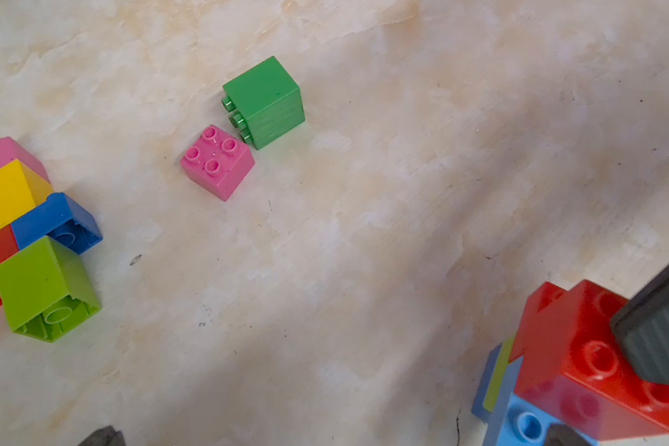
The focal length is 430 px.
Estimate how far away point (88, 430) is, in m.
0.22
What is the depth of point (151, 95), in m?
0.31
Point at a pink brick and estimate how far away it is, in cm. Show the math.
Location: (219, 160)
Edge pixels: (194, 143), (242, 179)
Apparent span = sqrt((242 - 194)**2 + (179 - 143)**2) = 60 px
True span ~ 3.6 cm
Depth = focal length * true span / apparent span = 430 * 3.6 / 60 = 25.8 cm
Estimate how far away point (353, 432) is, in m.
0.21
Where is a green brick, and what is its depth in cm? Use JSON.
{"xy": [43, 283], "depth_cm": 22.3}
